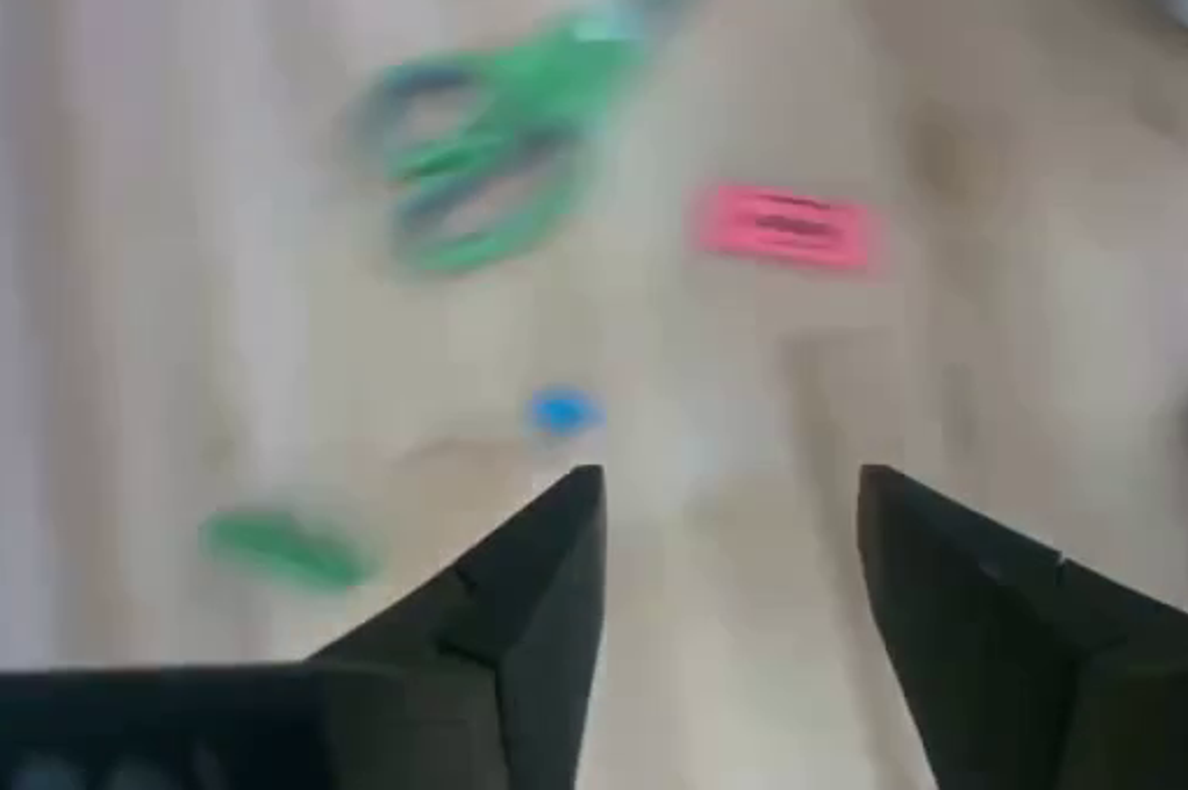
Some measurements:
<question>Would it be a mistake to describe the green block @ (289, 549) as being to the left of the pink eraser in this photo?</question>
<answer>no</answer>
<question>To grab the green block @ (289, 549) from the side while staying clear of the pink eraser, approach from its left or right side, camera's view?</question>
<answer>left</answer>
